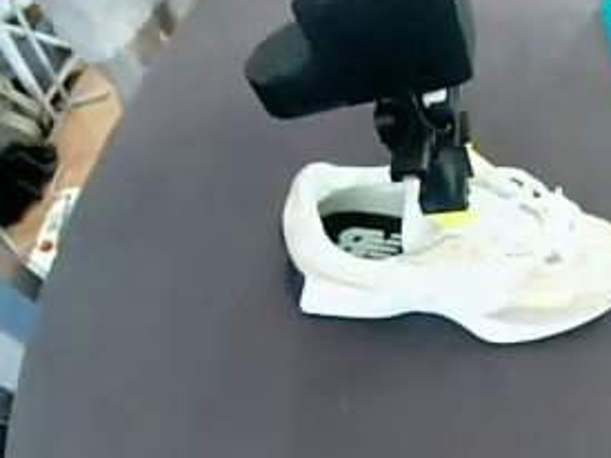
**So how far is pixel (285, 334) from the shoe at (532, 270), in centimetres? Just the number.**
20.2

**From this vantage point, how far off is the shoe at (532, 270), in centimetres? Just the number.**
29.6

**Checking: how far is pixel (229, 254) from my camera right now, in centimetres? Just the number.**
43.3

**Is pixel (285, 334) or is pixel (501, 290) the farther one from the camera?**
pixel (285, 334)

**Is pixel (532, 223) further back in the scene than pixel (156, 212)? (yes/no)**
No.

